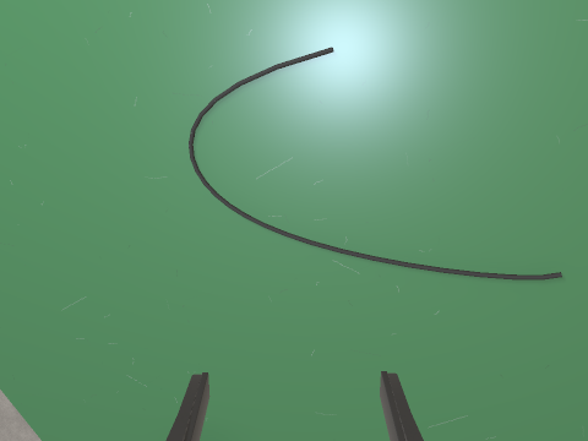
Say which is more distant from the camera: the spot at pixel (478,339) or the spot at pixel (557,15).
the spot at pixel (478,339)

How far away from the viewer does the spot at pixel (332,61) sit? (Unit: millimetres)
378 mm

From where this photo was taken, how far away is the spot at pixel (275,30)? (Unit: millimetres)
382 mm

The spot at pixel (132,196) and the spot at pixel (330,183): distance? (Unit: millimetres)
167 mm

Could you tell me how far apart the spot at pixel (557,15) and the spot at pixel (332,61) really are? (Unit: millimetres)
140 mm

